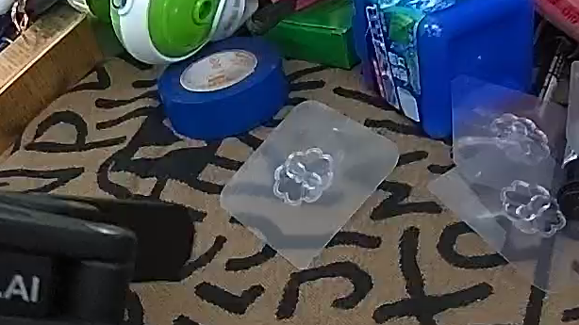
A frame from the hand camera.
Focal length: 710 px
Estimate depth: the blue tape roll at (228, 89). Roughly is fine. I'd estimate 12 inches.
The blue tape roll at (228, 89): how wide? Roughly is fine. Approximately 2 inches.
